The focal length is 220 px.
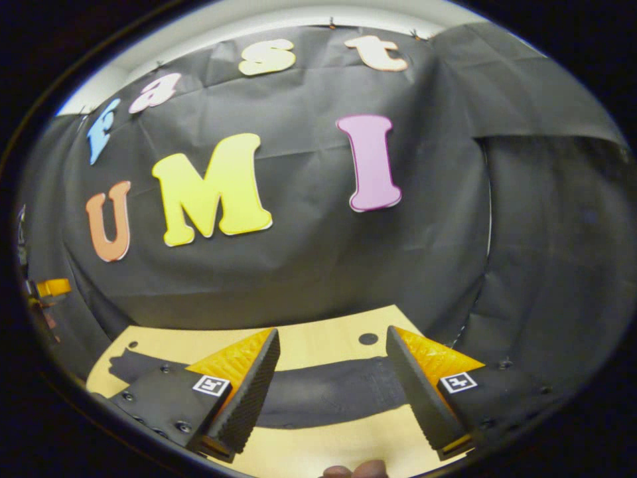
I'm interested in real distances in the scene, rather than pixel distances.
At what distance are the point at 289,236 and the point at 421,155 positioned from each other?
1.743 feet

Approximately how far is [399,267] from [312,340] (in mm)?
378

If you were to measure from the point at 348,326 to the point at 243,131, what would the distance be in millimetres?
736

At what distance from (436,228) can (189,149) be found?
2.913 ft

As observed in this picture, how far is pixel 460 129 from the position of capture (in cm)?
60.0

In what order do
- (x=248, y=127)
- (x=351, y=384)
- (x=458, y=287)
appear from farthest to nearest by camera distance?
(x=458, y=287)
(x=248, y=127)
(x=351, y=384)

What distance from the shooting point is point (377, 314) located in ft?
1.98

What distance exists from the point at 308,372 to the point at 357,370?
0.11 m

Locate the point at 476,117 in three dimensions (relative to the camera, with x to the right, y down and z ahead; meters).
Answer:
(0.591, -0.539, 0.518)

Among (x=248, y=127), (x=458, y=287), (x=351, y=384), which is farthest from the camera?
(x=458, y=287)

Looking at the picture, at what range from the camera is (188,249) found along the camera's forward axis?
23.01 inches

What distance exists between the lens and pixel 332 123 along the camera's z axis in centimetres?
57.7

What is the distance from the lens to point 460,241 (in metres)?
0.67

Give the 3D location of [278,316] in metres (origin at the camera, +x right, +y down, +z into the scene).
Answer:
(-0.133, 0.284, 0.645)

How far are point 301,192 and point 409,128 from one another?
1.503 feet

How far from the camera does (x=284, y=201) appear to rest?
588mm

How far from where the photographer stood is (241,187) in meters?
0.57

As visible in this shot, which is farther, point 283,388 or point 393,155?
point 393,155

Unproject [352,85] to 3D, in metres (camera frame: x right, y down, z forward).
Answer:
(0.108, -0.617, 0.564)

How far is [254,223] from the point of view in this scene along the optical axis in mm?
588

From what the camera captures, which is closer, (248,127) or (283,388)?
(283,388)

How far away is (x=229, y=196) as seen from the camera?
0.57 meters

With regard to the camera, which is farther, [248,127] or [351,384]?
[248,127]
